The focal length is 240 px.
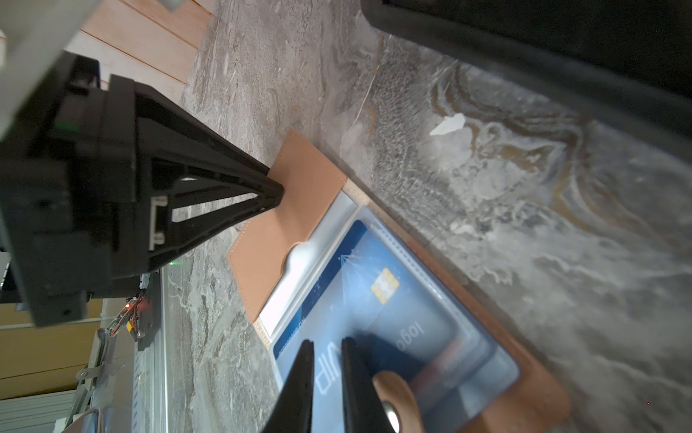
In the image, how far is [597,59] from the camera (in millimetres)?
48

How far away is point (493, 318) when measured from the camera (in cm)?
7.9

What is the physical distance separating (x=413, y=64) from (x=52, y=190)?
5.30 inches

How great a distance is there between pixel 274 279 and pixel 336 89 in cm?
11.4

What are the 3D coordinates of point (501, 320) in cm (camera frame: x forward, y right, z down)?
(7.8, 4.7, 3.0)

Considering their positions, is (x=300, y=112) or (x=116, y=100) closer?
(x=116, y=100)

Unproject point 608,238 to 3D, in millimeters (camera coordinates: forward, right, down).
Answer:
(67, 67, 5)

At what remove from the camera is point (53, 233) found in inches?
2.50

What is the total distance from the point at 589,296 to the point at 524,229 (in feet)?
0.068

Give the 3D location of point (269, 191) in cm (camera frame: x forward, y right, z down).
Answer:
(14.2, -4.6, -1.4)

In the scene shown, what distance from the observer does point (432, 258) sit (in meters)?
0.094

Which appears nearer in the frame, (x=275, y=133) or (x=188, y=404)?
(x=275, y=133)

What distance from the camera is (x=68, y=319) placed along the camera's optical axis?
8.2cm

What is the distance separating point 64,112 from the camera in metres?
0.072

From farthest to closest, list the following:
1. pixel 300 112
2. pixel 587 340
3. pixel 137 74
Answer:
pixel 137 74 > pixel 300 112 > pixel 587 340

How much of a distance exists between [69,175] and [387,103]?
0.120 metres

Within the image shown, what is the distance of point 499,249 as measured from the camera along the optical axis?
0.081 metres

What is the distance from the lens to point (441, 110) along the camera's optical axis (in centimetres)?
10.1

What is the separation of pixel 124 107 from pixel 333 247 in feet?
0.331

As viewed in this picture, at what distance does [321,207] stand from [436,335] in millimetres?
77

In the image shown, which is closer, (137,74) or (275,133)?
(275,133)

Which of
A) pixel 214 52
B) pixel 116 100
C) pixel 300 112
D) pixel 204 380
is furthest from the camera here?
pixel 214 52

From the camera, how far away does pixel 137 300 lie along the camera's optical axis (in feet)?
1.119
